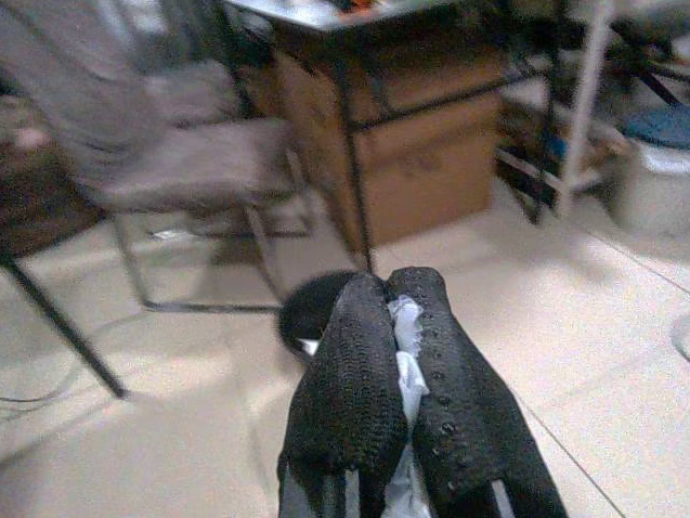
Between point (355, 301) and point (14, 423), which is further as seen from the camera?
point (14, 423)

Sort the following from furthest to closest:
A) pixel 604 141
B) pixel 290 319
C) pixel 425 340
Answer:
pixel 604 141 → pixel 290 319 → pixel 425 340

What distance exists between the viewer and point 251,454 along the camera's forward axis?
0.927 m

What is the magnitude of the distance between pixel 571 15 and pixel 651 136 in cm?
35.8

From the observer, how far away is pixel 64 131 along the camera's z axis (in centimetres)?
98.3

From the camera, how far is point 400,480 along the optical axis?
6.1 centimetres

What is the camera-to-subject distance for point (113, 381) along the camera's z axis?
1.047 meters

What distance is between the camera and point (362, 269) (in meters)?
1.323

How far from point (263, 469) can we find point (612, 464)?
67.0cm

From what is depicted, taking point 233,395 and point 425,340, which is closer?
point 425,340

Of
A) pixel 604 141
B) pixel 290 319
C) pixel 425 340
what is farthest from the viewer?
pixel 604 141

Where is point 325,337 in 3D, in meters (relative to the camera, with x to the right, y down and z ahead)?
(-0.003, 0.013, 0.072)

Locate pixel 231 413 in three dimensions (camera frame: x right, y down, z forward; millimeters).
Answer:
(-259, 351, 1006)

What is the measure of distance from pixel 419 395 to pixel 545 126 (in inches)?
50.74

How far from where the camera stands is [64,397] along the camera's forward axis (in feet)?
3.611

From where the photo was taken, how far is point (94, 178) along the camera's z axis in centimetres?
104.0

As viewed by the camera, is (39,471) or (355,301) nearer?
(355,301)

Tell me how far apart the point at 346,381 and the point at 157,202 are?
3.535ft

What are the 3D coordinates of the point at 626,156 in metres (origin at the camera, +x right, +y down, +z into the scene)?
(0.754, -0.274, 1.174)

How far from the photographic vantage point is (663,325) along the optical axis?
3.326ft

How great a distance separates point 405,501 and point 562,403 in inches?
39.33

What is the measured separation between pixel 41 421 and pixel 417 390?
1.287 meters

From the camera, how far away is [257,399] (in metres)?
1.024
